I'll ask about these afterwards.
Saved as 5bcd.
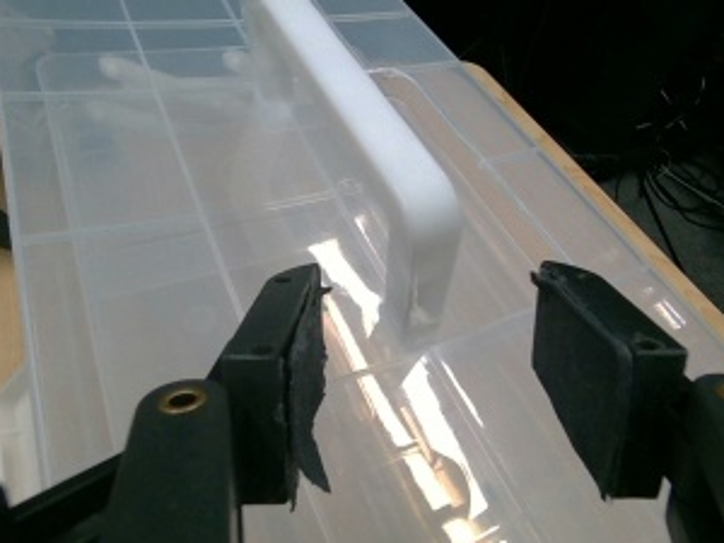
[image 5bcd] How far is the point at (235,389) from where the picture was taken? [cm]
7.2
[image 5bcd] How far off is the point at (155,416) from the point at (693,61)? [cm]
182.9
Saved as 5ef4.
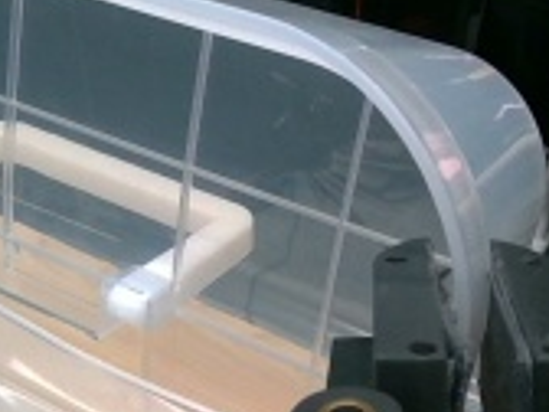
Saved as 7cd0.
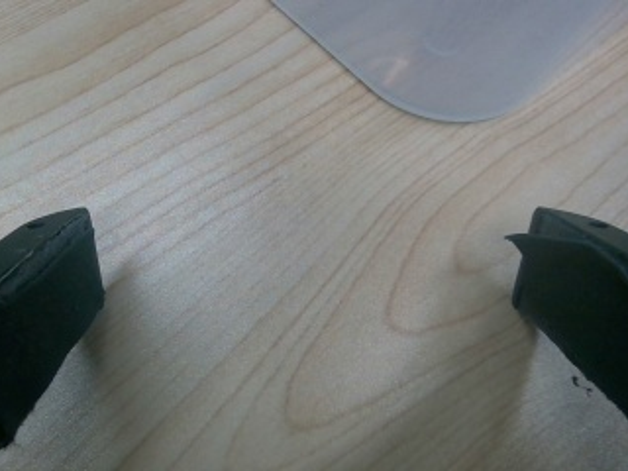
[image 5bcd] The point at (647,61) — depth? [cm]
133.8
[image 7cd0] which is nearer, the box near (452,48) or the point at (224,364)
point at (224,364)
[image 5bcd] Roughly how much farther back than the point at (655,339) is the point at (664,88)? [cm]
139.0
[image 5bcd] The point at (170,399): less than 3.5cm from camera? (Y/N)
N
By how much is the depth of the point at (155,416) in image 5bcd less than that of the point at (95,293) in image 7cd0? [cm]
2.2
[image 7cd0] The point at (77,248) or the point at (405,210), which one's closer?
point at (77,248)
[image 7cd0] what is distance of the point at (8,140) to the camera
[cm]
10.6
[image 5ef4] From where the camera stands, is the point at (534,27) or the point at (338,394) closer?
point at (338,394)
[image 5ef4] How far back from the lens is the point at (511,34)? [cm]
176.2
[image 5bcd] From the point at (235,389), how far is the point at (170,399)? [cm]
0.8
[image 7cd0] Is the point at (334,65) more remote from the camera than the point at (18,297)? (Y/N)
Y
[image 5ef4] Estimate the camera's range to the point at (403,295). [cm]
9.2
